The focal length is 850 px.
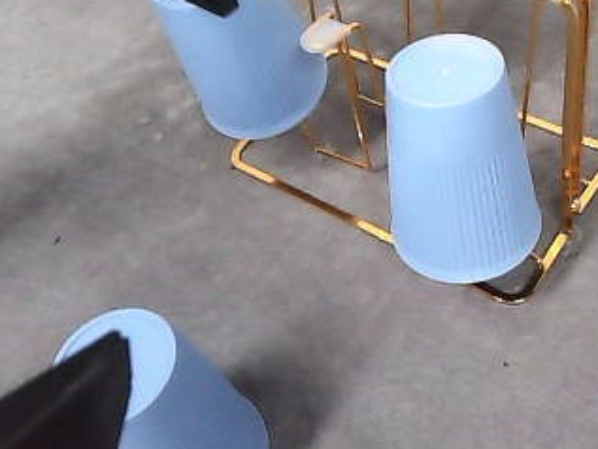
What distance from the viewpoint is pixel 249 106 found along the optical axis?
0.476 m

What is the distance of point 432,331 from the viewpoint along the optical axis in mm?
474

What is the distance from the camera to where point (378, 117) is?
1.898 ft

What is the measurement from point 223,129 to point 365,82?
0.146 meters

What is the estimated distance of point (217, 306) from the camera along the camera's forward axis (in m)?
0.518

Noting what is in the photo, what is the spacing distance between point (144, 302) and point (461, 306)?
0.192 meters

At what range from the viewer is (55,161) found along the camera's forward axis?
2.048 ft

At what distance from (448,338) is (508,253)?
72 mm

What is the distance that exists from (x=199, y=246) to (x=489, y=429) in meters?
0.216

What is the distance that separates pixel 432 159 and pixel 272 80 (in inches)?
4.85

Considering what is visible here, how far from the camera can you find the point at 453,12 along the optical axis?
0.625 m

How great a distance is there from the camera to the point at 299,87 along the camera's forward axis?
0.483 meters

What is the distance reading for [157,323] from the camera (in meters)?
0.386

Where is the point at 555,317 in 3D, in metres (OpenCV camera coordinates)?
(0.140, 0.051, 0.460)

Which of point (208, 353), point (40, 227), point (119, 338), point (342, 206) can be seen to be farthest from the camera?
point (40, 227)

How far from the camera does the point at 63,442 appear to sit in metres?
0.105

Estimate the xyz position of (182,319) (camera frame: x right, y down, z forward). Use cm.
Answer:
(-6.9, 5.6, 51.8)

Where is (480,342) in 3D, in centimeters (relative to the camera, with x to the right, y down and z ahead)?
(9.8, 6.4, 46.3)

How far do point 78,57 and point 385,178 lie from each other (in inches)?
11.51

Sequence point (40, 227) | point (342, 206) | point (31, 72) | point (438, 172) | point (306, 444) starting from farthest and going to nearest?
point (31, 72) > point (40, 227) > point (342, 206) > point (306, 444) > point (438, 172)

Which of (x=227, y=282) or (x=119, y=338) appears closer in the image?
(x=119, y=338)

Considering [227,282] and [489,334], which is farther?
[227,282]

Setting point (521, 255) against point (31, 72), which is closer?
point (521, 255)
